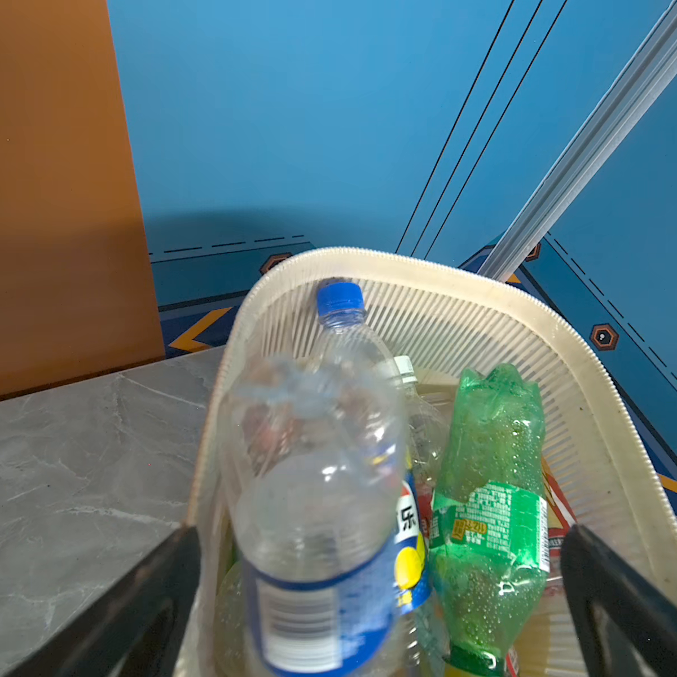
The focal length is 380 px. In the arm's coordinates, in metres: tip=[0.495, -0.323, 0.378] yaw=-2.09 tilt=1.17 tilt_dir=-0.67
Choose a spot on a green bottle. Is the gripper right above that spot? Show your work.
Green bottle: at (487, 527)
Where the gripper would land: (248, 635)
Error right in the image ≈ 0.083 m
Error up in the image ≈ 0.028 m
Image right, in the arm's axes = (cos(yaw), sin(yaw)) = (cos(-2.09), sin(-2.09)) = (-0.496, -0.868)
Image up, in the arm's axes = (-sin(yaw), cos(yaw)) = (0.868, -0.496)
Move = error right × image right + error up × image up = 0.083 × (-0.496, -0.868) + 0.028 × (0.868, -0.496) = (-0.017, -0.086) m
Target = tip + move = (0.495, -0.323) + (-0.017, -0.086) = (0.478, -0.409) m
Distance to move = √((-0.017)² + (-0.086)²) = 0.088 m
Lined up (within 0.02 m)? 0.088 ≥ 0.02, so no
